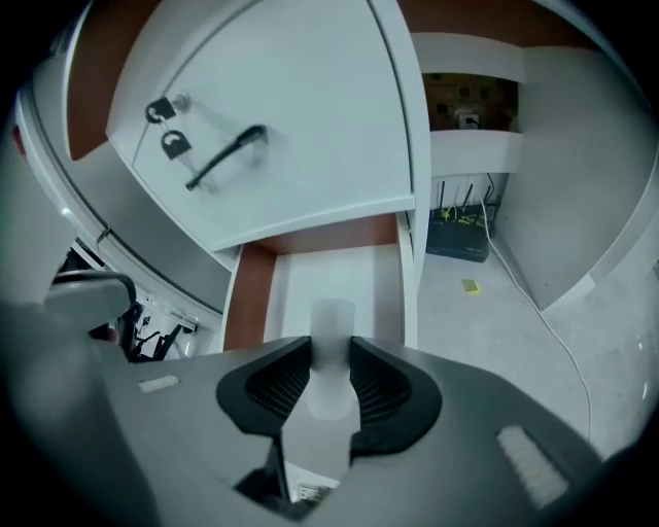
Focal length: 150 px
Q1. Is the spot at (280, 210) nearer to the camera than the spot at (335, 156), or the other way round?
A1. spot at (335, 156)

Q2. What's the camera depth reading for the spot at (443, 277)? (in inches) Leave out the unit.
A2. 19.4

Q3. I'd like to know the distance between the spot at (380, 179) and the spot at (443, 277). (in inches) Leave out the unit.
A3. 21.3

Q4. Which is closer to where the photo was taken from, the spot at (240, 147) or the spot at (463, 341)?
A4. spot at (240, 147)

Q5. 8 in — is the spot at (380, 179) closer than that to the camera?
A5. yes

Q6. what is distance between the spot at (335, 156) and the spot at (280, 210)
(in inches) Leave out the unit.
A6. 3.1

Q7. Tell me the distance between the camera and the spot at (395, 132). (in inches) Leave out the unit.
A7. 3.3

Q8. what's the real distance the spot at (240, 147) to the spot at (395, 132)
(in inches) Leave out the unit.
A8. 4.6

